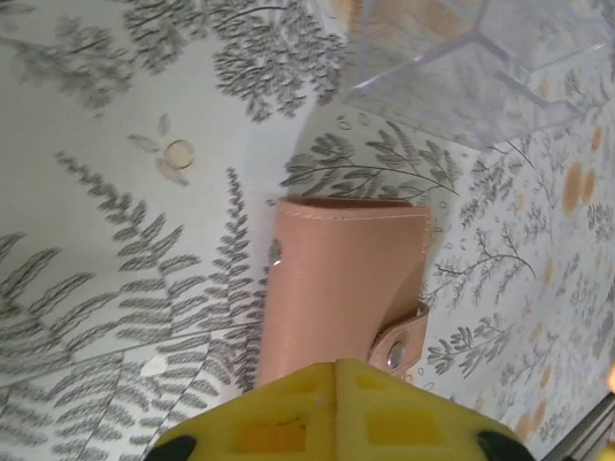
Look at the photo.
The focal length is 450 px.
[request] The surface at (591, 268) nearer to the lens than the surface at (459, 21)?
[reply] No.
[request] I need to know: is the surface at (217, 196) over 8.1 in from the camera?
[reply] No.
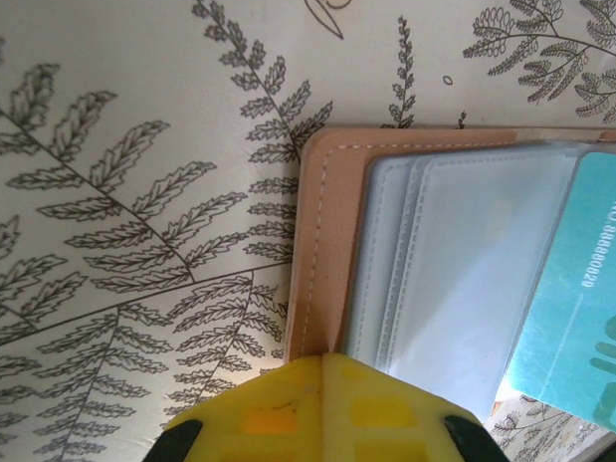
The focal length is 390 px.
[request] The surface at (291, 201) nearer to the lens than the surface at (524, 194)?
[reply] Yes.
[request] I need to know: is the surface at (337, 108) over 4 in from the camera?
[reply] No.
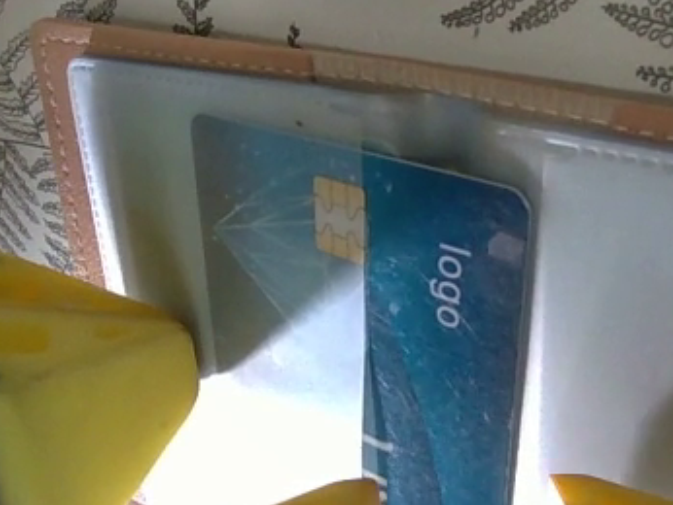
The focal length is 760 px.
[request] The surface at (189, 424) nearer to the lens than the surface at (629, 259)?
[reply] No.
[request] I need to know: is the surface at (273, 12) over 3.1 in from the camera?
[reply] Yes.
